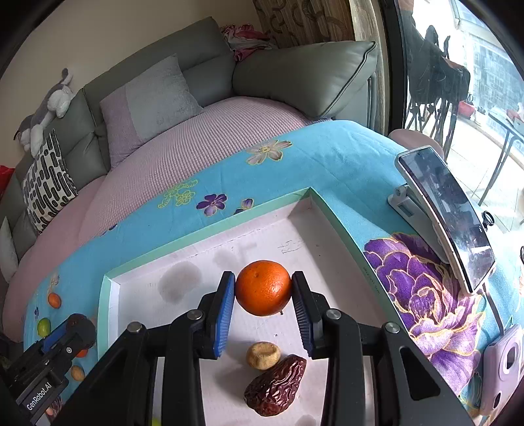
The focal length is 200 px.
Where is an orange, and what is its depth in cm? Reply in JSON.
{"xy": [262, 287], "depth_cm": 10.7}
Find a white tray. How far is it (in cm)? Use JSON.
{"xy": [295, 235], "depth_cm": 21.1}
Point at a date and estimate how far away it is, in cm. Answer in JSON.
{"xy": [270, 394], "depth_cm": 10.0}
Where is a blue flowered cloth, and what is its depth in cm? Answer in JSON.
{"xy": [341, 159], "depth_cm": 27.3}
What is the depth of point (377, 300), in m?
0.134
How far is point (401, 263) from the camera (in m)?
0.153
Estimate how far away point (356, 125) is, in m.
0.333
